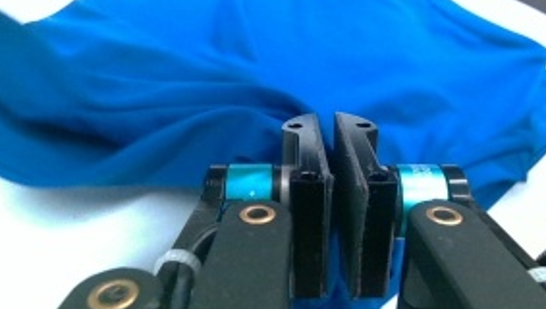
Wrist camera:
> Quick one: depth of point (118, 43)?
203 millimeters
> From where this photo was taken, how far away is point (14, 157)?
157 millimeters
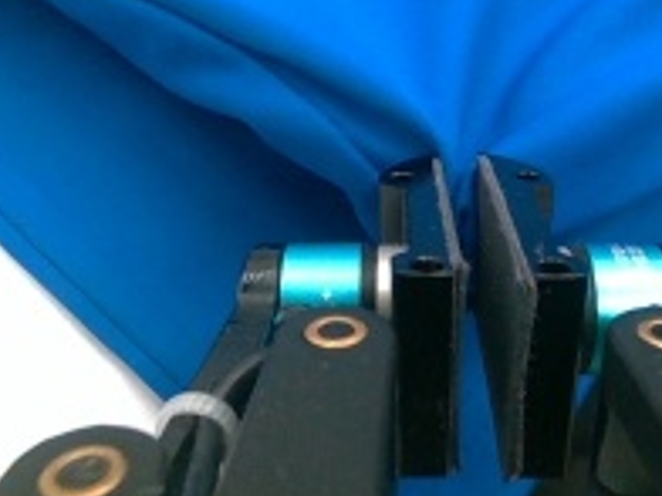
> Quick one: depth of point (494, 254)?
95 millimeters
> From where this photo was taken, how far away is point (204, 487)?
64 millimeters
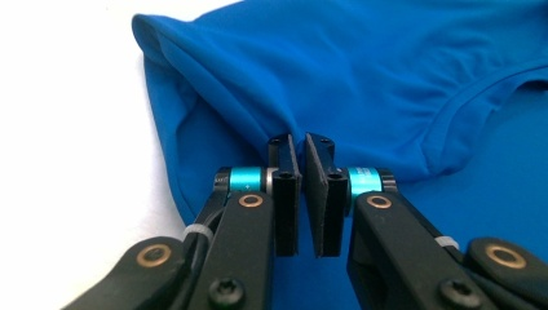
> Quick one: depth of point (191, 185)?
99 millimeters
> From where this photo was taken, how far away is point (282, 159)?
93 millimeters
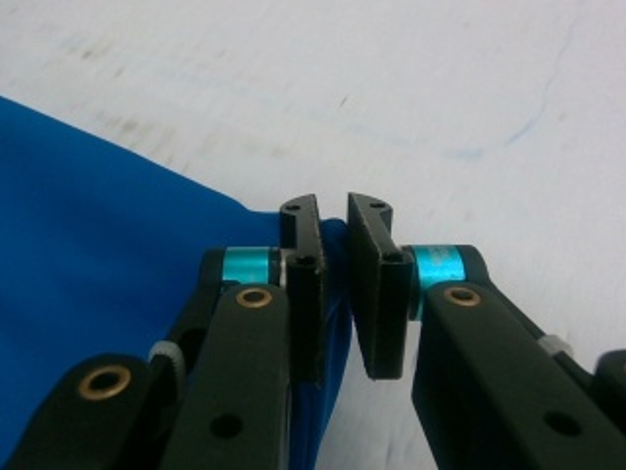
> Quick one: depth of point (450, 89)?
185 millimeters
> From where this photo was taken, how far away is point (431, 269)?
86 millimeters
